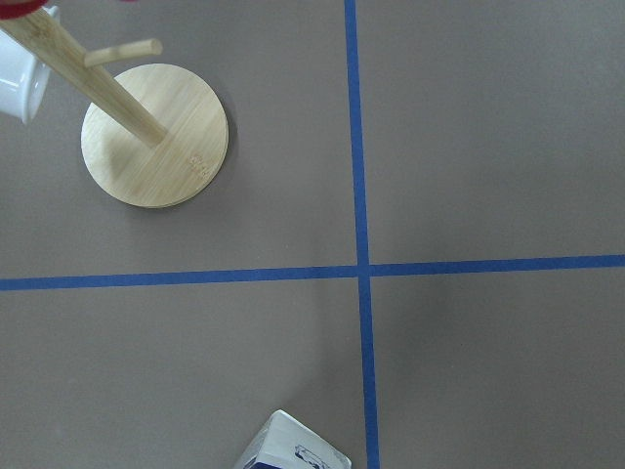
(1) The spot at pixel (536,130) closer than 25 cm to the lens? Return a boolean.
Solution: False
(2) Give me the depth of the spot at pixel (591,222).
Solution: About 37.5 cm
(3) Tell me the distance from the viewpoint to the spot at pixel (271,418).
Solution: About 35.6 cm
(4) How far away does the spot at pixel (91,387) sit from the point where this was shot?
Solution: About 37.6 cm
(5) Please report the distance between the lens and the spot at pixel (310,81).
Solution: About 39.3 cm
(6) Say whether the spot at pixel (21,383) is located less than 20 cm from the camera that shot this. Return a boolean.
Solution: False
(7) How much distance lies between the spot at pixel (271,418) and the spot at pixel (591,222), point to point?
Solution: About 30.6 cm
